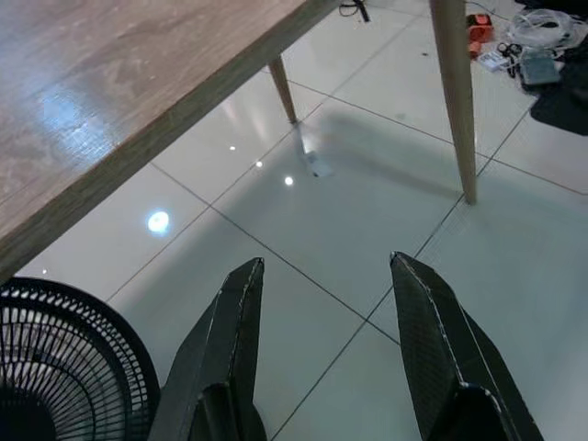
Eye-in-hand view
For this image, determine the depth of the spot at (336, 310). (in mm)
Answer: Around 816 mm
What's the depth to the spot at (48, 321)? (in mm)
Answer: Around 422 mm
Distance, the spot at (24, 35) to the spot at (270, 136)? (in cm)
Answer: Around 91.3 cm
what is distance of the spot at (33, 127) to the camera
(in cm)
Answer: Around 18.2 cm
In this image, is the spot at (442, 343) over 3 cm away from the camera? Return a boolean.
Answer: True
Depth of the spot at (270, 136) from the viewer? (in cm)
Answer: Around 113.9 cm
